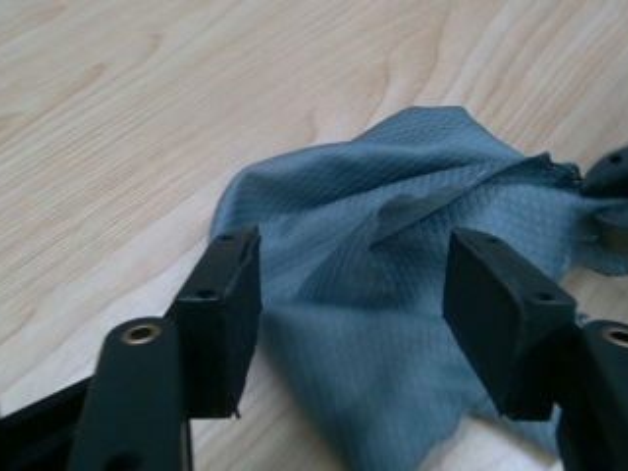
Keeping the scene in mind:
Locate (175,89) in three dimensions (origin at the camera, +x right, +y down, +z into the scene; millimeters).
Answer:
(-65, -69, 200)

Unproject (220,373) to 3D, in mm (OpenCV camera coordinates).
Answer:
(-16, 24, 74)

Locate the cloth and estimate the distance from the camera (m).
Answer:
[387, 244], 0.121 m

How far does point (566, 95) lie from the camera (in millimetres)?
201

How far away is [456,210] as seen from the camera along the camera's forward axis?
0.122m

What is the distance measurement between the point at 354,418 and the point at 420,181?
8.0cm

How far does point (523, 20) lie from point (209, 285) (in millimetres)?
239

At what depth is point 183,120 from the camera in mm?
190

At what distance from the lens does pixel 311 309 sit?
0.120m

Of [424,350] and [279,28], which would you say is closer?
[424,350]

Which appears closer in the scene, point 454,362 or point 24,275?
point 454,362

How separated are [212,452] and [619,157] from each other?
5.98 inches

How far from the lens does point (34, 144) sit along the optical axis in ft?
0.596

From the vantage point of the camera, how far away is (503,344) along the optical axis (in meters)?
0.074

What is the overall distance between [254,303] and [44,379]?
0.086m

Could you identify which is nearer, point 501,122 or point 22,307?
point 22,307

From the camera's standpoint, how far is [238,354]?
0.082 meters

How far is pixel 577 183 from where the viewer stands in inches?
5.39
